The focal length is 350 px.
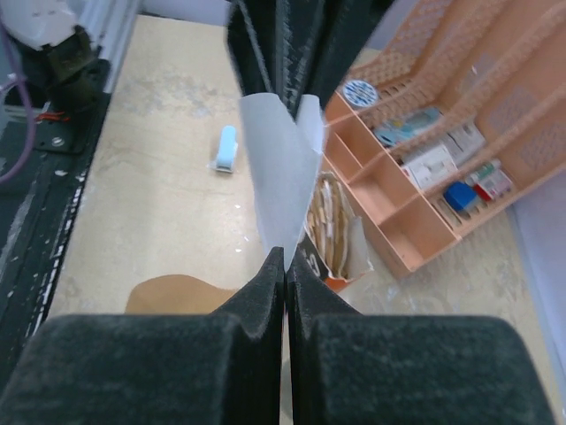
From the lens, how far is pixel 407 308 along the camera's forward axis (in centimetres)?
51.2

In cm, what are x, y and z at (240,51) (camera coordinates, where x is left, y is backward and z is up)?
(2.3, -16.1, 7.7)

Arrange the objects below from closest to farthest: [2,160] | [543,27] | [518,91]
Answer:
[543,27] < [2,160] < [518,91]

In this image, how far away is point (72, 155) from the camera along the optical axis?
525 millimetres

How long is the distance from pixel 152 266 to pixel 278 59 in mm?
419

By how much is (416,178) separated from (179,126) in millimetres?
402

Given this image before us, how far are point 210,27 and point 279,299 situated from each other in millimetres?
751

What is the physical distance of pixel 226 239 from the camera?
513 mm

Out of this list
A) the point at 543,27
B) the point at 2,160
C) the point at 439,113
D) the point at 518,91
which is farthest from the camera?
the point at 439,113

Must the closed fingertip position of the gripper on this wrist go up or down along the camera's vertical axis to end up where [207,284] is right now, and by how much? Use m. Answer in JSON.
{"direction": "down", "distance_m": 0.036}

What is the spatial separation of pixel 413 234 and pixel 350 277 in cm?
18.6

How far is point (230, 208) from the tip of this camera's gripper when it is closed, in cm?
39.7

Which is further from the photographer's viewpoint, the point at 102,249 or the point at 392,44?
the point at 392,44

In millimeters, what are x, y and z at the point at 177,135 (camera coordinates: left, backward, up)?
(186, -576, 135)

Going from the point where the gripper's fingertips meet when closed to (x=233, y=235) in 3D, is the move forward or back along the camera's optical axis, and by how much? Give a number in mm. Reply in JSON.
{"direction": "forward", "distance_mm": 367}

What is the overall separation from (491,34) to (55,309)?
0.755m

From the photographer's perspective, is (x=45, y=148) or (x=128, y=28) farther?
(x=128, y=28)

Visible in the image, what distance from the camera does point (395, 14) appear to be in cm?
71.7

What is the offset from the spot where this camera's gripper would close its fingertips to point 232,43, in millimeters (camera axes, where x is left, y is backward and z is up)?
(25, -12, 97)

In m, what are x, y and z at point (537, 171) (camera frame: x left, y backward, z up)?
(-0.429, -0.593, 0.079)

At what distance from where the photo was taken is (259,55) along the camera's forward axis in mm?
139

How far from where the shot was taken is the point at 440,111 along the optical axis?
684mm

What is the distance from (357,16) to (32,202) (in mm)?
532

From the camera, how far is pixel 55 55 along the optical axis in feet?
1.444

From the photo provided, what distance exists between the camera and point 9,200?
1.567 feet

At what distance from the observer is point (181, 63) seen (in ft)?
2.124
